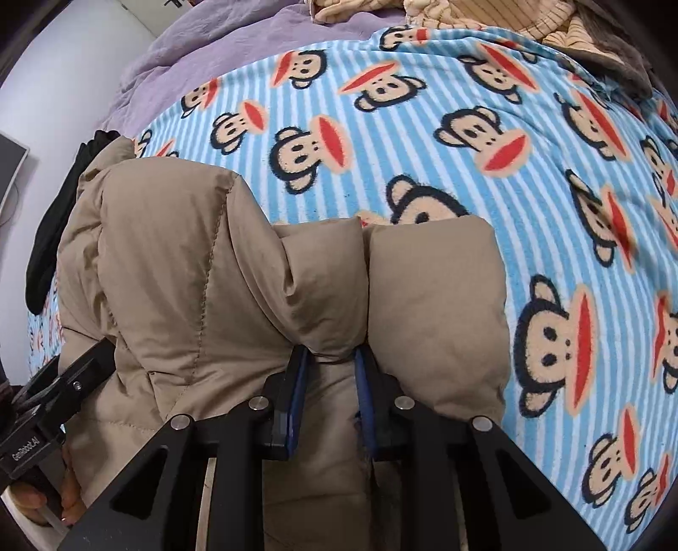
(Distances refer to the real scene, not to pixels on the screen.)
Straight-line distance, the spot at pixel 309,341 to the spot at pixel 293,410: 3.9 cm.
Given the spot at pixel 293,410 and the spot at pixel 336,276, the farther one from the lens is the spot at pixel 336,276.
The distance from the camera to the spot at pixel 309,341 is 11.0 cm.
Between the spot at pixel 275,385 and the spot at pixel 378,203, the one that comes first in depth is the spot at pixel 275,385.
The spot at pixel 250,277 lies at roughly 10.6 cm from the camera.
